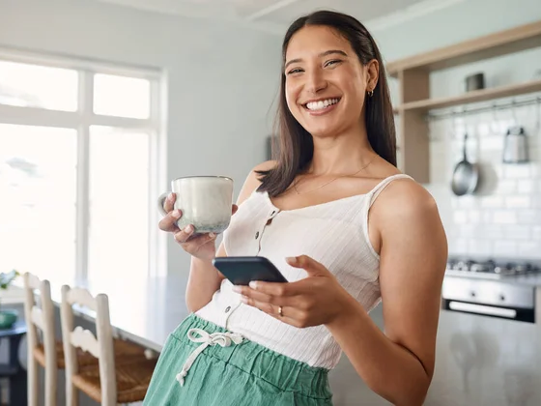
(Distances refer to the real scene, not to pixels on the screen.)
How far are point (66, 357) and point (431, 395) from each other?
4.84 feet

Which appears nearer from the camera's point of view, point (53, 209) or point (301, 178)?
point (301, 178)

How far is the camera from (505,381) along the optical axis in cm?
118

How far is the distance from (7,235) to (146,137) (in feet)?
4.19

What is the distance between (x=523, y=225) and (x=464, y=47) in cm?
119

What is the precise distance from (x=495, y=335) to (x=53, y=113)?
350 cm

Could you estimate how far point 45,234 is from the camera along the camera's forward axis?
14.0 ft

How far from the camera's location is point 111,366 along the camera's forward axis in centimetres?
180

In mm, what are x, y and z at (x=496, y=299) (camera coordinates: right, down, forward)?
(1243, 530, 3346)

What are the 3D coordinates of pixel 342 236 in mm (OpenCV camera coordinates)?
(115, 53, 970)

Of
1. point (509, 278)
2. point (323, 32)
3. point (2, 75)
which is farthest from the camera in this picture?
point (2, 75)

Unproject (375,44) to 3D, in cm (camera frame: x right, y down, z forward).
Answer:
(19, -28, 108)

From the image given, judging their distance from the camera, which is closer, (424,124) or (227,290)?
(227,290)

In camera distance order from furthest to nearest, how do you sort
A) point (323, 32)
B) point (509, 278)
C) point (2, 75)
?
point (2, 75)
point (509, 278)
point (323, 32)

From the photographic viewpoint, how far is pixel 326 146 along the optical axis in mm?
1118

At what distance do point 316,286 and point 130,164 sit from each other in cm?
411

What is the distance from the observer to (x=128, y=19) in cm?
442

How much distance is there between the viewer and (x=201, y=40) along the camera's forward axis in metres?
4.81

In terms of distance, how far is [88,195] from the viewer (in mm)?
4398

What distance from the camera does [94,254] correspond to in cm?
448

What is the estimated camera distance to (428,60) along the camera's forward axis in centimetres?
414

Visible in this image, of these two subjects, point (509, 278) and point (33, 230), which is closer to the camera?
point (509, 278)

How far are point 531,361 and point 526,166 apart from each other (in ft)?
8.94
